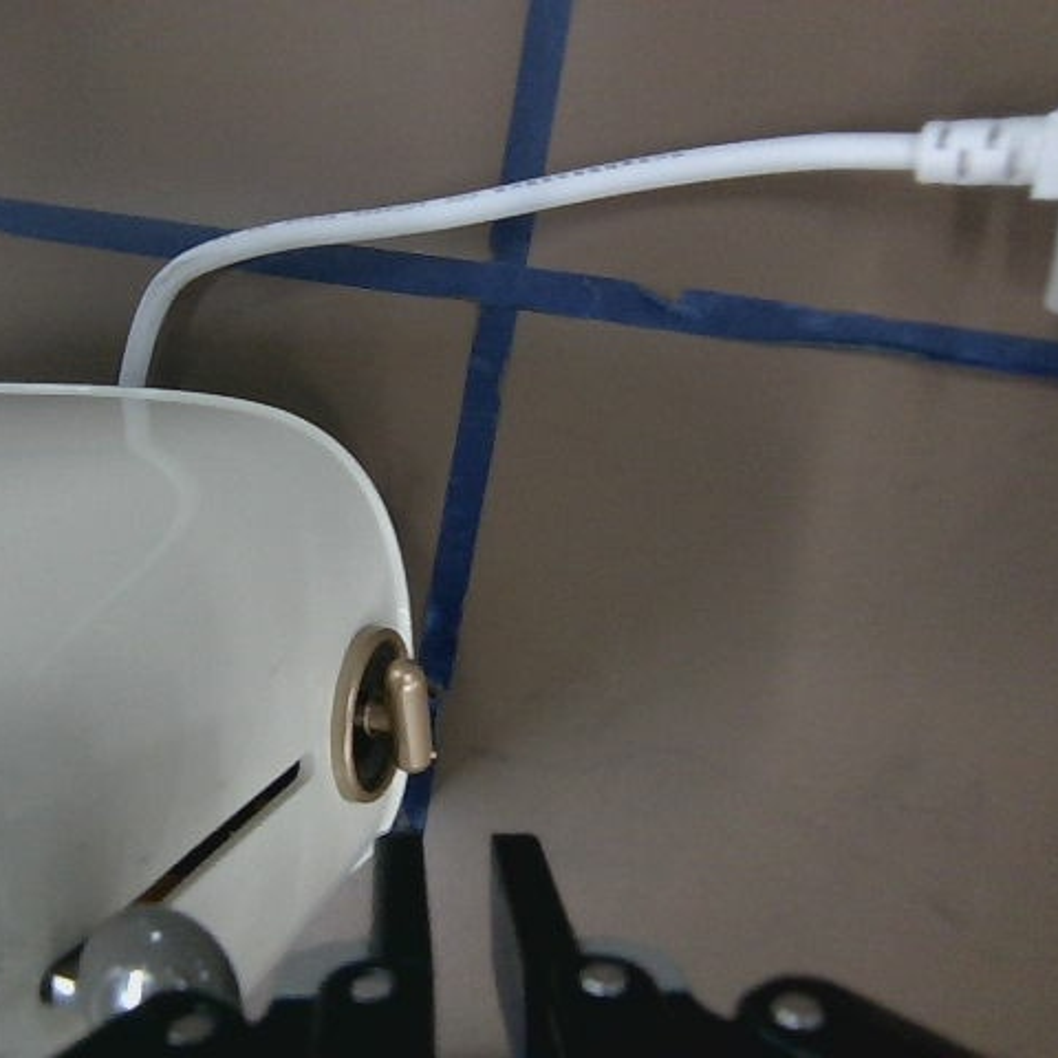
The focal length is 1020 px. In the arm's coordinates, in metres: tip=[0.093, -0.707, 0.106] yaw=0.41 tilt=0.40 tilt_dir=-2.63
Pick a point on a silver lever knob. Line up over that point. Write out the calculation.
Silver lever knob: at (146, 951)
Spot straight below the gripper: (592, 708)
Error right in the image ≈ -0.027 m
Error up in the image ≈ 0.010 m (as if seen from straight overhead; perspective puts the point's pixel below the landing spot)
Image right, in the arm's axes = (cos(yaw), sin(yaw)) = (cos(0.41), sin(0.41)) = (0.917, 0.399)
Image up, in the arm's axes = (-sin(yaw), cos(yaw)) = (-0.399, 0.917)
Move = error right · image right + error up · image up = -0.027 · (0.917, 0.399) + 0.010 · (-0.399, 0.917) = (-0.029, -0.002) m
Target = tip + move = (0.093, -0.707) + (-0.029, -0.002) = (0.064, -0.709) m
Length of the move = √((-0.029)² + (-0.002)²) = 0.029 m
Lined up before the move (within 0.02 m)? 0.029 ≥ 0.02, so no
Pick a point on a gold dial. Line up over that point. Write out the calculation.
Gold dial: at (389, 741)
Spot straight below the gripper: (592, 708)
Error right in the image ≈ -0.036 m
Error up in the image ≈ 0.003 m
Image right, in the arm's axes = (cos(yaw), sin(yaw)) = (cos(0.41), sin(0.41)) = (0.917, 0.399)
Image up, in the arm's axes = (-sin(yaw), cos(yaw)) = (-0.399, 0.917)
Move = error right · image right + error up · image up = -0.036 · (0.917, 0.399) + 0.003 · (-0.399, 0.917) = (-0.034, -0.012) m
Target = tip + move = (0.093, -0.707) + (-0.034, -0.012) = (0.059, -0.719) m
Length of the move = √((-0.034)² + (-0.012)²) = 0.036 m
Lined up before the move (within 0.02 m)? 0.036 ≥ 0.02, so no
